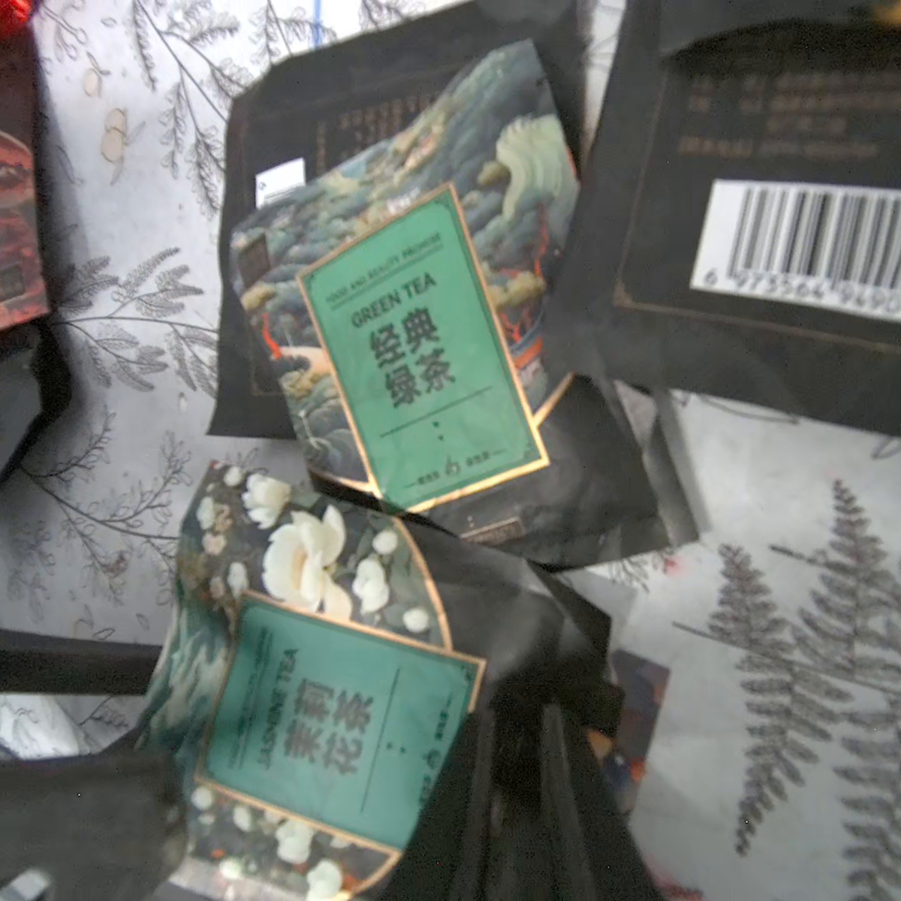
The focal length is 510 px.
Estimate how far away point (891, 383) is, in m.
0.069
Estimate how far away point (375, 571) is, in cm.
9.8
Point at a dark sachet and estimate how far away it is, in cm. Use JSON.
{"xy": [556, 492], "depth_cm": 9.2}
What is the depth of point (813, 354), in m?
0.072
